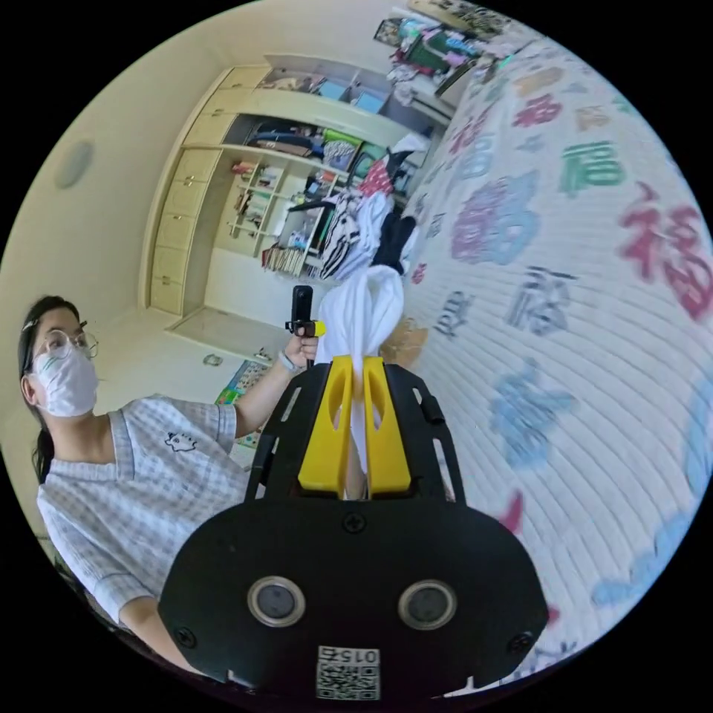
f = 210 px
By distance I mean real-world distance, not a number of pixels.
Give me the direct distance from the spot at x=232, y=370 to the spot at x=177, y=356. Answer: ~2.1 feet
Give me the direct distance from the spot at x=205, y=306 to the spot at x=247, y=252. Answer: ~3.7 feet
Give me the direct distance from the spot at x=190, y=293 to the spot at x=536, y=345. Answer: ~10.8 feet
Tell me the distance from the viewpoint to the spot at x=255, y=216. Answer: 6.6 feet, roughly.
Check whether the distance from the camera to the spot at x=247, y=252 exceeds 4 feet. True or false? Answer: true
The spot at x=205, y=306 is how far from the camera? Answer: The camera is 8.7 feet from the spot at x=205, y=306.
